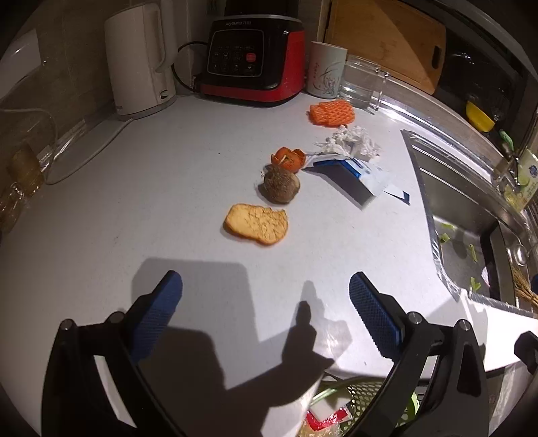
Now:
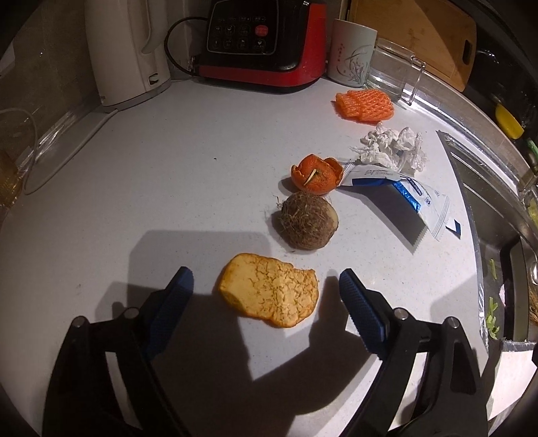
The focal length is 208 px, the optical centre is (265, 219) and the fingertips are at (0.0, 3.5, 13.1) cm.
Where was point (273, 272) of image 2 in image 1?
[259, 214]
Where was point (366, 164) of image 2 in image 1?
[326, 154]
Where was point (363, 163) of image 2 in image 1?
[323, 153]
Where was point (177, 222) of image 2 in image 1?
[189, 194]
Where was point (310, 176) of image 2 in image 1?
[282, 159]
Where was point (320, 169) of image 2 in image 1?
[289, 156]
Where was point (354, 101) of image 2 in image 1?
[323, 110]
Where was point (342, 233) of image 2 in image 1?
[305, 195]
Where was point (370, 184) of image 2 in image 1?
[325, 164]
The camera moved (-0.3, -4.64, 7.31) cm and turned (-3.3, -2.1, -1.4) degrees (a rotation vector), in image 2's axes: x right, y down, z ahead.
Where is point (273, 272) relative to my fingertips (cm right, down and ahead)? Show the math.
Match in image 1: (259, 214)
Lens distortion: small
Without the rotation = (259, 214) rotated by (3.3, 2.1, 1.4) degrees = (267, 202)
Disparity in y = 202 - 272 = -70 px
Pixels from centre = 202 - 219 = -17 px
Depth = (focal length * move down - pixels from centre * move ahead) / disparity = (208 * (-4.64) - (-17) * 7.31) / (-70) = (-965.12 - (-124.27)) / (-70) = -840.85 / (-70) = 12.0 cm
Right of the camera = (x - centre x) * depth / focal length = (273 - 265) * 12.0 / 208 = 0.5 cm
Down from the camera = (y - centre y) * depth / focal length = (272 - 219) * 12.0 / 208 = 3.1 cm
From the fingertips = (right, down, depth) - fingertips = (0.5, 3.1, 12.0) - (0.0, 3.5, 13.1) = (0.5, -0.4, -1.1) cm
Is that point where the fingertips would close? yes
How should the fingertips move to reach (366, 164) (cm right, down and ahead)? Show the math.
Match in image 1: (326, 154)
Lens distortion: too large to triangulate
Depth ≈ 16.9 cm
Right of the camera ≈ 9.2 cm
Down from the camera ≈ -5.0 cm
From the fingertips = (right, down, depth) - fingertips = (9.2, -5.0, 16.9) - (0.0, 3.5, 13.1) = (9.2, -8.5, 3.8) cm
Is that point where the fingertips would close? no
